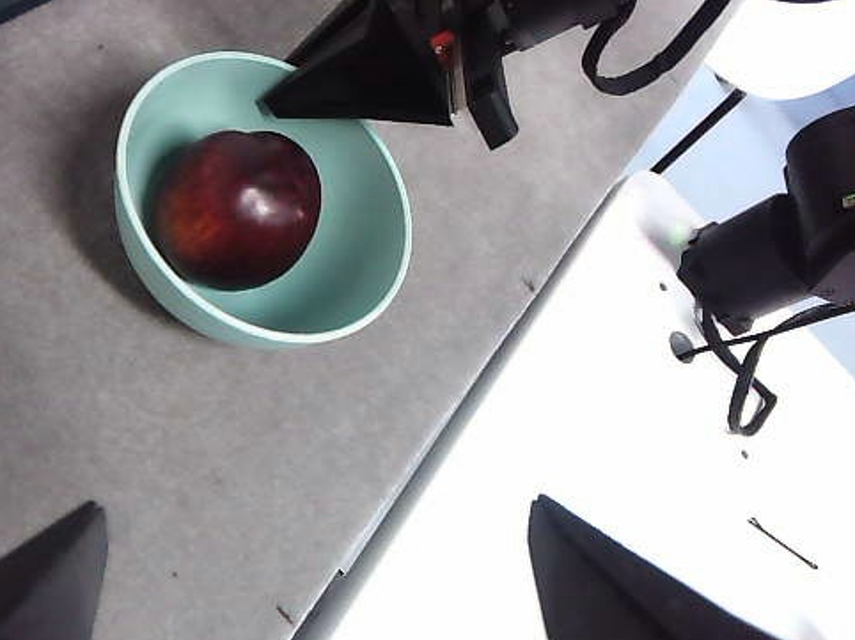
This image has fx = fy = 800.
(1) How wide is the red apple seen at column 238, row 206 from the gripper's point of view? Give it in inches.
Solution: Around 2.5 inches, I'd say.
